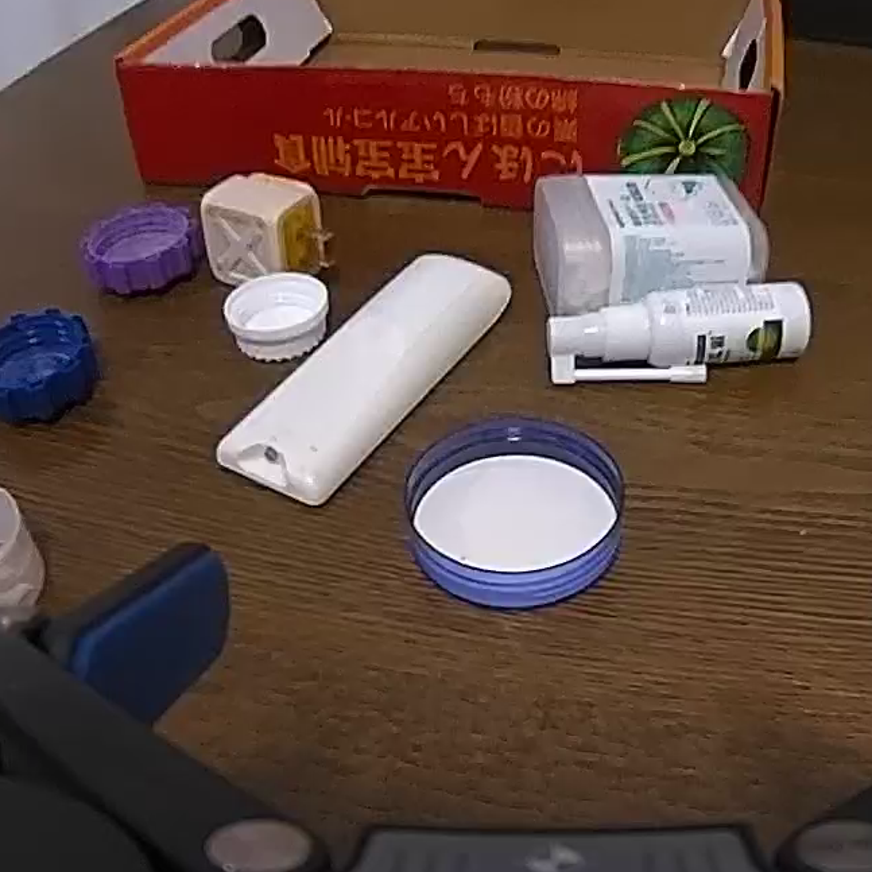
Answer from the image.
If a curtain were drawn across the photo starting from the right edge, would the purple cap seen at (147, 247) be hidden before the centre is? Format: JSON
Answer: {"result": "no"}
To nest the blue-rimmed lid seen at (514, 508) onto the blue lid seen at (34, 363), which horizontal direction must the blue-rimmed lid seen at (514, 508) move as the camera sees it: right or left? Format: JSON
Answer: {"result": "left"}
If the gripper were lined up over the blue-rimmed lid seen at (514, 508) but meant to reach the blue lid seen at (34, 363), which way should it shift in the image, left or right? Format: JSON
Answer: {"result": "left"}
